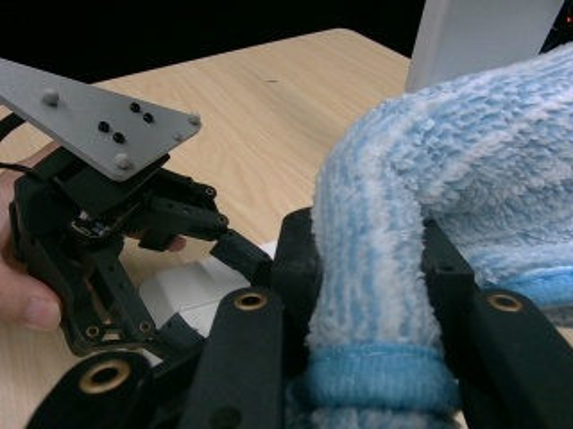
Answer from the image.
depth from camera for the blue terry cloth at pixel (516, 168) 86 millimetres
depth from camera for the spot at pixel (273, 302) 71 millimetres
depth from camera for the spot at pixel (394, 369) 60 millimetres
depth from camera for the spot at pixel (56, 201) 185 millimetres
